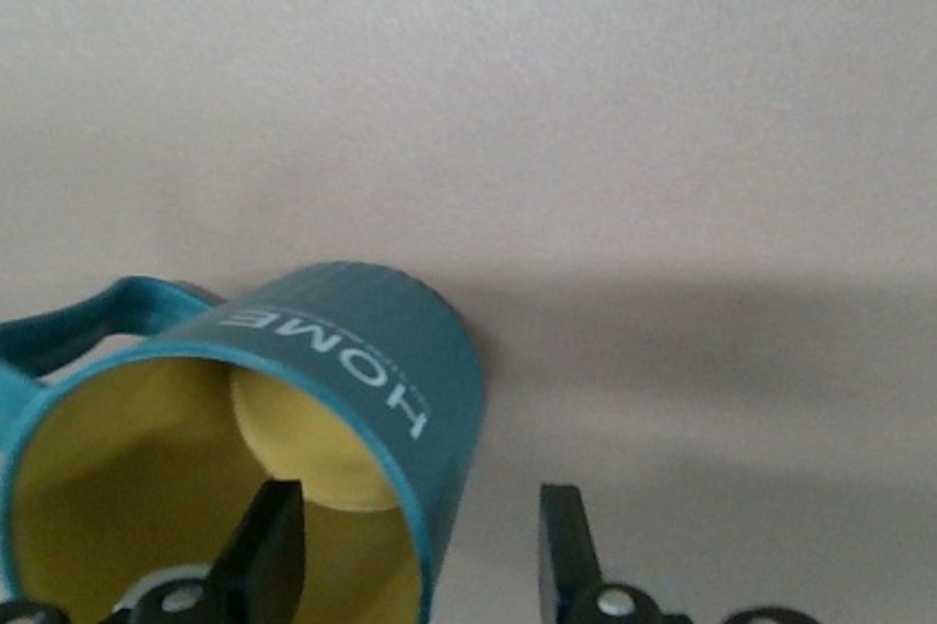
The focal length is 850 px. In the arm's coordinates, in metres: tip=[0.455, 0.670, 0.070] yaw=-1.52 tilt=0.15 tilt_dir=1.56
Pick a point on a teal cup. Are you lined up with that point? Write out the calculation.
Teal cup: at (349, 347)
Going straight down, the gripper lands at: (424, 530)
Gap right in the image ≈ -0.015 m
Gap up in the image ≈ 0.035 m
Image right, in the arm's axes = (cos(yaw), sin(yaw)) = (cos(-1.52), sin(-1.52)) = (0.051, -0.999)
Image up, in the arm's axes = (-sin(yaw), cos(yaw)) = (0.999, 0.051)
Move = gap right * image right + gap up * image up = -0.015 * (0.051, -0.999) + 0.035 * (0.999, 0.051) = (0.034, 0.017) m
New position = tip + move = (0.455, 0.670) + (0.034, 0.017) = (0.489, 0.687) m
Distance to move = sqrt(0.034^2 + 0.017^2) = 0.038 m
Lined up (within 0.02 m)? 0.038 >= 0.02, so no
